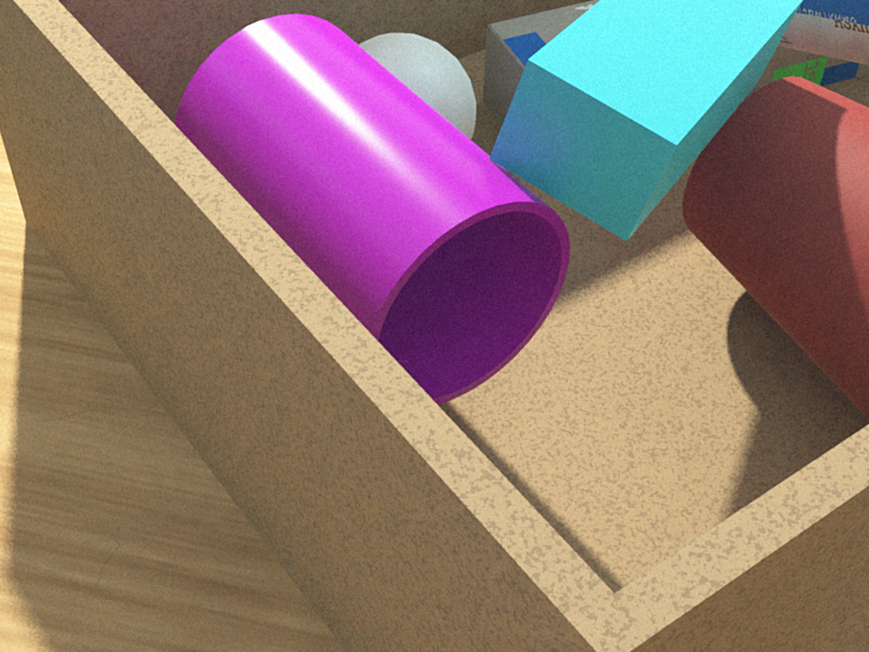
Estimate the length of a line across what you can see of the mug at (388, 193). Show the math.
Real size ≈ 12.3 cm
Opposite edges: (237, 32), (528, 342)
Size in pixels = sqrt((528 - 237)^2 + (342 - 32)^2) = 425 px
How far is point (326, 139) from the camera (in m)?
0.34
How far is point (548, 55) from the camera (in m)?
0.32
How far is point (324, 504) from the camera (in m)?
0.30
